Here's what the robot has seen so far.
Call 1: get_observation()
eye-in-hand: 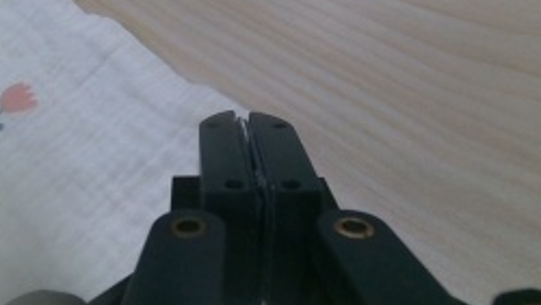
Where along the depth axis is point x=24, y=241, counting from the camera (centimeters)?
around 14.3 cm
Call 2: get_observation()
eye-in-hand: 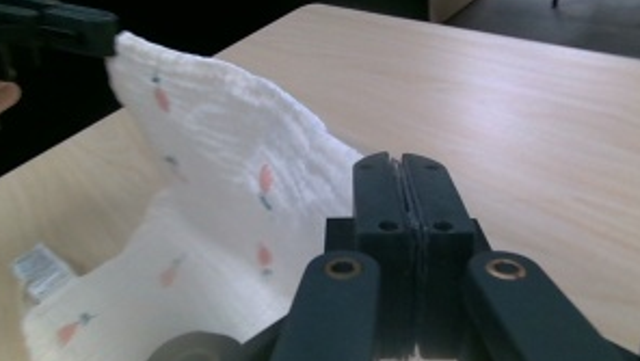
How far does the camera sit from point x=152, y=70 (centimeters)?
around 27.2 cm
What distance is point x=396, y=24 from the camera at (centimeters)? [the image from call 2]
around 56.5 cm
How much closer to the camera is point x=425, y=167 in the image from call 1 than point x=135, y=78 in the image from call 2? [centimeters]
14.5 cm
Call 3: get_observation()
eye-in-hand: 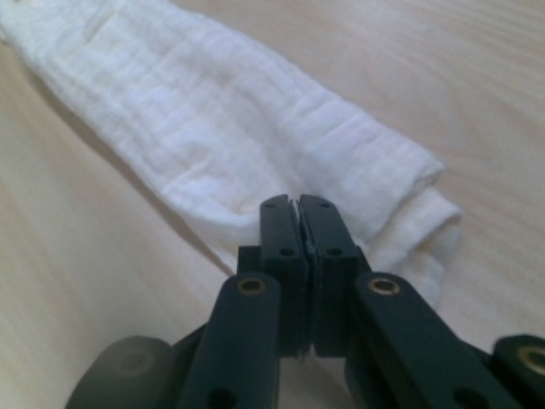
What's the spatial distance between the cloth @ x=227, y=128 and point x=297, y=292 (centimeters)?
around 7.1 cm
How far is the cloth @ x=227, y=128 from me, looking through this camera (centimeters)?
around 12.7 cm
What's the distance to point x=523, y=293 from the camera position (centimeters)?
around 10.2 cm
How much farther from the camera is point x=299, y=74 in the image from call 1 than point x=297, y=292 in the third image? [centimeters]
8.8 cm
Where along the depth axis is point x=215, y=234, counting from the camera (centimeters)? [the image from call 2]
around 36.2 cm
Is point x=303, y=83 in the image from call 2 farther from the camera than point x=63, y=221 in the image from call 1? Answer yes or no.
yes
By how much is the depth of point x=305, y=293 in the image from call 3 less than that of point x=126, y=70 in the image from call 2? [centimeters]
21.5 cm
